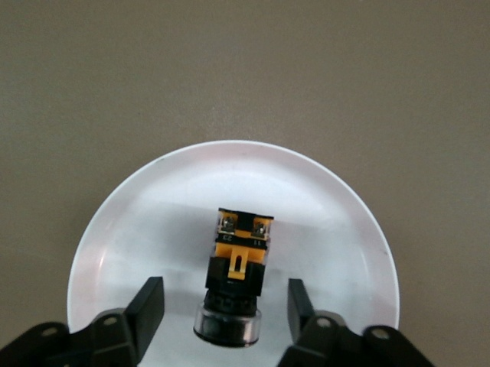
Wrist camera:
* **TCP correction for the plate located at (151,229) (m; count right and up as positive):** [-0.046, 0.031]
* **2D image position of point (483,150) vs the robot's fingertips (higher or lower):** higher
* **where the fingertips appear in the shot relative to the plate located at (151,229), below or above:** below
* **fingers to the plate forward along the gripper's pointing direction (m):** 0.017
